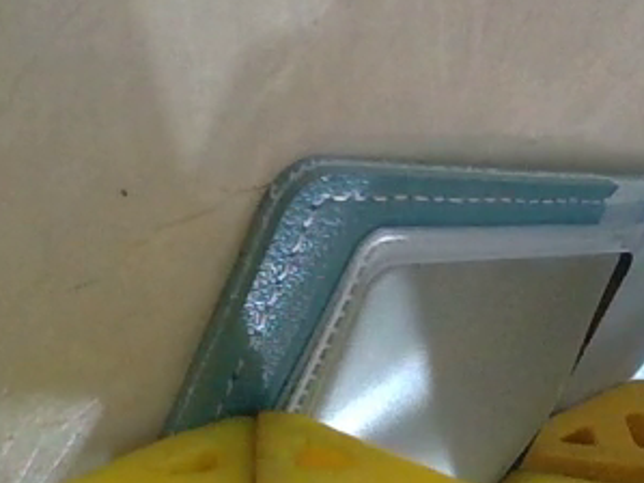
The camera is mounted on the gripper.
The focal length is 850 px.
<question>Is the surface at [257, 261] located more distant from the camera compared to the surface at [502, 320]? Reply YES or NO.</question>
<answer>NO</answer>
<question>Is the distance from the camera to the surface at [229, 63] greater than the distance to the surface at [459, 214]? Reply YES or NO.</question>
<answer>NO</answer>
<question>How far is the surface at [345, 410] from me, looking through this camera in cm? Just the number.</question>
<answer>9.9</answer>
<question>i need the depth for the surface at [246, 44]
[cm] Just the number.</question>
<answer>6.5</answer>
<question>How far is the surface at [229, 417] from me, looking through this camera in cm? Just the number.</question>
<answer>9.0</answer>
